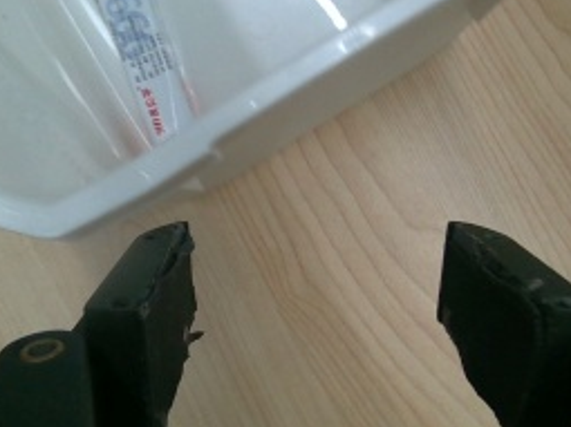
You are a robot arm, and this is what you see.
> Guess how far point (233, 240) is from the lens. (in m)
About 0.229 m from the camera.
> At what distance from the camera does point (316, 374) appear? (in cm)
Estimated at 22.8 cm.
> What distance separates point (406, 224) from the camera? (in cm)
Maybe 22.5 cm.
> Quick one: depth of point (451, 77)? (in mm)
It's 223 mm away.
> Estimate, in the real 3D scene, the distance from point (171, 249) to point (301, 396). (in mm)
My estimate is 162 mm.
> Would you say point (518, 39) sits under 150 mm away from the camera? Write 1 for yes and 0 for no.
0
